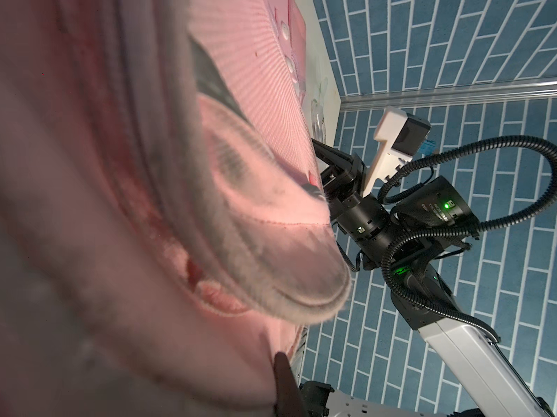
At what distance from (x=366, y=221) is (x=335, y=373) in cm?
63.8

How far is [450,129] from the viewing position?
2.382ft

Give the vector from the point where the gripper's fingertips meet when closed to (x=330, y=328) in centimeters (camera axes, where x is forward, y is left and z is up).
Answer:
(66.5, -17.6, -31.5)

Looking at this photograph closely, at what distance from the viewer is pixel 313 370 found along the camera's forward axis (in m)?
0.753

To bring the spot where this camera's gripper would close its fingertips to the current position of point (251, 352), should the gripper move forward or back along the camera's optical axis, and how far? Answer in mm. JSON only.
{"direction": "back", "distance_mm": 19}

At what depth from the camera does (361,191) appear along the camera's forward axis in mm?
295

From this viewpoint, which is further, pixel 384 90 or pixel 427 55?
pixel 384 90

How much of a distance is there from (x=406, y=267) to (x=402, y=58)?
569 millimetres

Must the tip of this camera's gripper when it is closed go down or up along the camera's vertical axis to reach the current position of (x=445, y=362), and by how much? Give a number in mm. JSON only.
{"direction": "down", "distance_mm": 129}

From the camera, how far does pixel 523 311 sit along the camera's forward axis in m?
0.591

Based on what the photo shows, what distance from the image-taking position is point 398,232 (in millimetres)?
316

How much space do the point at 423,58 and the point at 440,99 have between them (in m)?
0.156

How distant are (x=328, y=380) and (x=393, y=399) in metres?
0.187

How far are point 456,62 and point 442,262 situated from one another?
1.576 feet

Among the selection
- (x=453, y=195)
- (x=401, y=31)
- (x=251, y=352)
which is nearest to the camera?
(x=251, y=352)

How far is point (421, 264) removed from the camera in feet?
0.973

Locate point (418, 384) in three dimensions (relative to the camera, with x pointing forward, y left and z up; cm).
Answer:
(64.1, -39.1, -46.0)

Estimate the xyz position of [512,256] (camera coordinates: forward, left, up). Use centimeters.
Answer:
(61.9, -58.8, -11.5)

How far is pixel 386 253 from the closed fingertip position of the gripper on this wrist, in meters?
0.269

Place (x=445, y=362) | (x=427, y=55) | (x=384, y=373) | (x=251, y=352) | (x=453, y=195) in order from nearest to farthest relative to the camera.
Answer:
(x=251, y=352), (x=453, y=195), (x=445, y=362), (x=427, y=55), (x=384, y=373)

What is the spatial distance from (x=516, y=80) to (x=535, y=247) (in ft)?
1.305

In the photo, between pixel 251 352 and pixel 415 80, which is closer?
pixel 251 352

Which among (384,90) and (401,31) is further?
(384,90)

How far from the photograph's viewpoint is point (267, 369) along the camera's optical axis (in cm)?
7.0

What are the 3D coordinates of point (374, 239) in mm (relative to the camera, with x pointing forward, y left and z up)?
(317, -126, -40)

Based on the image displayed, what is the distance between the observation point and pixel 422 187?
30.6 centimetres

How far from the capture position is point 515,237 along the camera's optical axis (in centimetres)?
62.5
